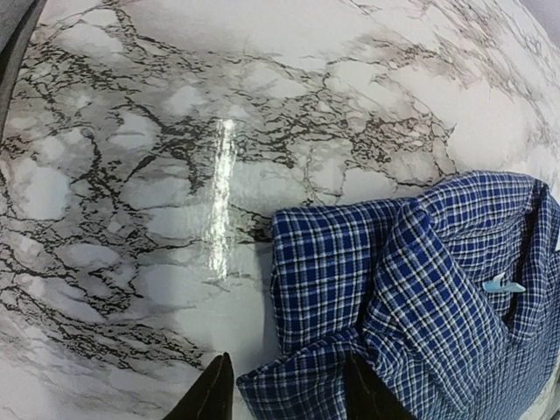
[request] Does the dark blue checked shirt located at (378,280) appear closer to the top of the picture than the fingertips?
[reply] Yes.
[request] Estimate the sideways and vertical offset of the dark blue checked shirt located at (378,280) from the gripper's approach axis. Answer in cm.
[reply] Move 3.3 cm to the right and 2.2 cm up.
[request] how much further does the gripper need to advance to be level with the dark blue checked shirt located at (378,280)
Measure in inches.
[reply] 0.9 in or so.
